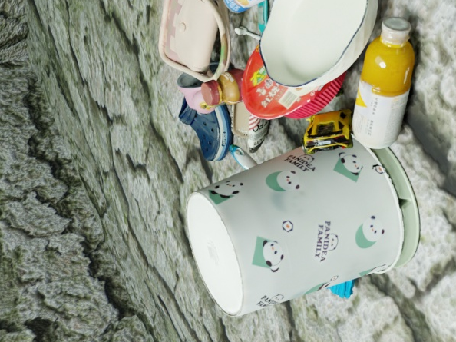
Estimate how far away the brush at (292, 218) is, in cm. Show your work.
Edge pixels: (292, 150), (292, 299)
Physical span across the view ≈ 25.9 cm
Apparent span = 299 - 150 = 149 px
Focal length ≈ 700 px
Depth = focal length * physical span / apparent span = 700 * 25.9 / 149 = 121.7 cm
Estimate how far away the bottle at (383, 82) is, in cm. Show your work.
Edge pixels: (398, 17), (371, 148)
Physical span across the view ≈ 18.0 cm
Apparent span = sqrt((398 - 371)^2 + (148 - 17)^2) = 134 px
Depth = focal length * physical span / apparent span = 700 * 18.0 / 134 = 94.0 cm
